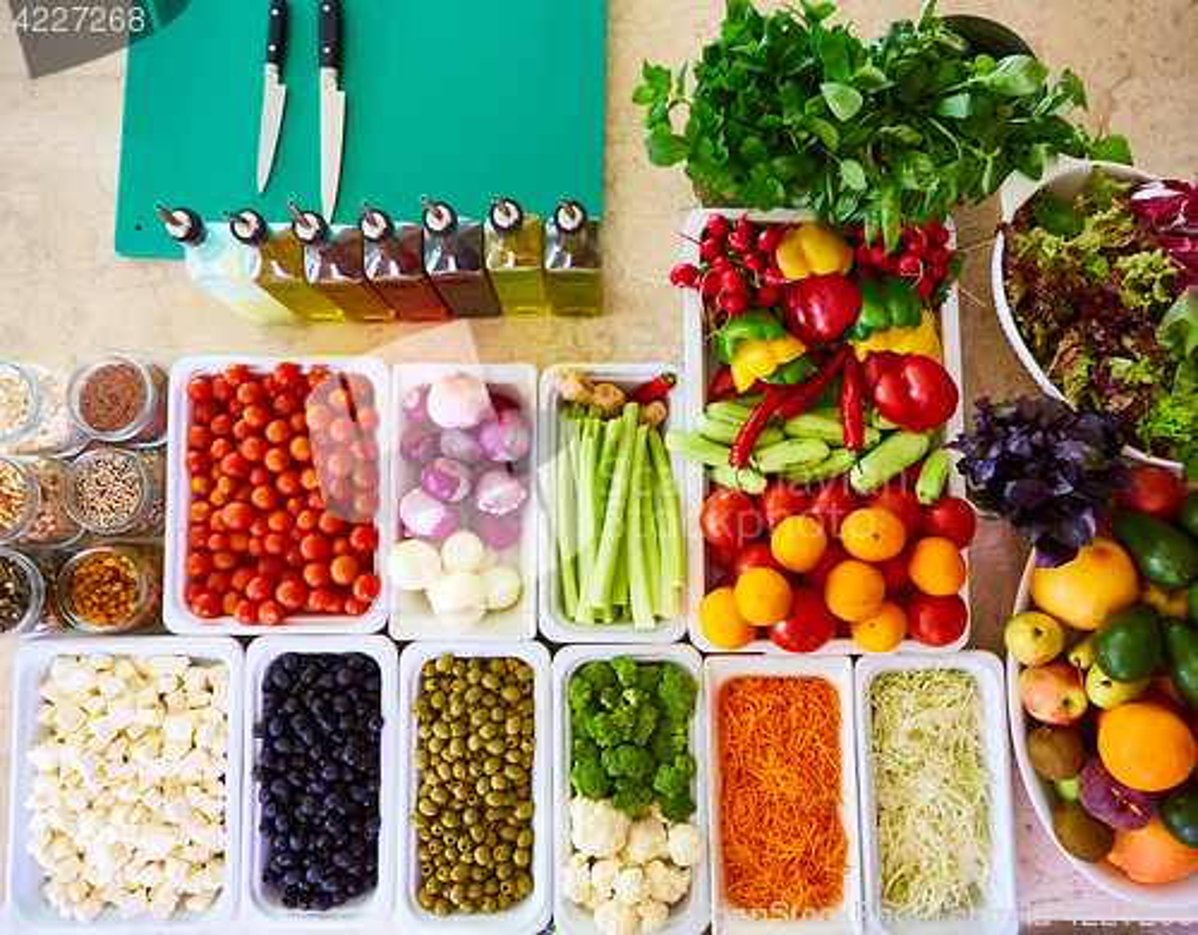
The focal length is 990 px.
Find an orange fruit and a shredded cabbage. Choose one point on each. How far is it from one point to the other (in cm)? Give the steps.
Orange fruit: at (1088, 586), depth: about 90.4 cm
Shredded cabbage: at (930, 789), depth: about 96.3 cm
Gap in the image plane: about 23.9 cm
Depth gap = 96.3 - 90.4 = 5.9 cm
Distance = sqrt(gap in the image plane^2 + depth gap^2) = sqrt(23.9^2 + 5.9^2) = 24.6 cm
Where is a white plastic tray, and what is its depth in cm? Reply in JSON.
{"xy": [698, 473], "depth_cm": 96.1}
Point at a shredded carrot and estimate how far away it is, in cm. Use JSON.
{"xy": [782, 794], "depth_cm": 96.2}
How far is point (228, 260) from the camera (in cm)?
93.9
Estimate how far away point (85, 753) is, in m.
0.970
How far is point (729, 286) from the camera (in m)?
0.911
